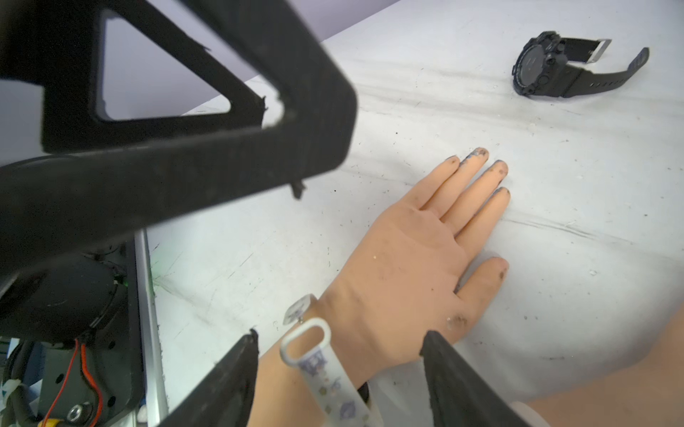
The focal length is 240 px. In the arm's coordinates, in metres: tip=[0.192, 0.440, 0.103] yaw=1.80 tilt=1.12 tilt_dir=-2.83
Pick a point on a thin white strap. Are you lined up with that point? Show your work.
Thin white strap: pixel (331, 387)
Where the gripper would land if lowered straight down: (351, 359)
Offset right in the image ≈ -0.004 m
Offset up in the image ≈ -0.012 m
Image right, in the arm's axes = (cos(yaw), sin(yaw)) = (cos(1.80), sin(1.80)) = (-0.227, 0.974)
Image up, in the arm's axes = (-sin(yaw), cos(yaw)) = (-0.974, -0.227)
Move = offset right * image right + offset up * image up = -0.004 * (-0.227, 0.974) + (-0.012) * (-0.974, -0.227) = (0.013, -0.001) m
New position = tip + move = (0.192, 0.440) + (0.013, -0.001) = (0.205, 0.439) m
Distance to move = sqrt(0.013^2 + (-0.001)^2) = 0.013 m
Lined up (within 0.02 m)? 0.013 < 0.02, so yes
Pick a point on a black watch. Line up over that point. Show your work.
Black watch: pixel (545, 74)
Where the gripper would land if lowered straight down: (351, 359)
Offset right in the image ≈ 0.201 m
Offset up in the image ≈ 0.228 m
Image right, in the arm's axes = (cos(yaw), sin(yaw)) = (cos(1.80), sin(1.80)) = (-0.227, 0.974)
Image up, in the arm's axes = (-sin(yaw), cos(yaw)) = (-0.974, -0.227)
Move = offset right * image right + offset up * image up = 0.201 * (-0.227, 0.974) + 0.228 * (-0.974, -0.227) = (-0.268, 0.144) m
New position = tip + move = (0.192, 0.440) + (-0.268, 0.144) = (-0.076, 0.584) m
Distance to move = sqrt((-0.268)^2 + 0.144^2) = 0.304 m
Lined up to begin with (within 0.02 m)? 0.304 >= 0.02, so no
